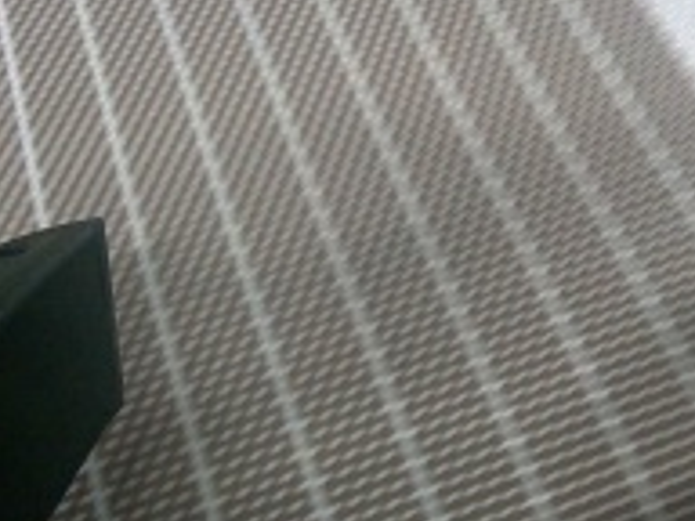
What's the camera depth reading for the spot at (x=628, y=70)? No need to be exact. Write numbers in words. Answer: Five inches.
Taking 2 inches as the threshold, is the spot at (x=504, y=200) beyond it from the camera? Answer: Yes.
Is the spot at (x=23, y=443) in excess of 2 inches from the lens? Answer: Yes.
The spot at (x=63, y=410) — depth? No need to be exact. Write numbers in words. Answer: Three inches.
How far is the spot at (x=628, y=70) located from the spot at (x=23, y=443)? No need to be exact. Write numbers in words. Answer: Four inches.
The spot at (x=284, y=504) — depth? No need to be exact. Write numbers in words. Answer: Four inches.
Tell me if the spot at (x=273, y=486) is beyond 7.7 inches from the camera. Answer: No.
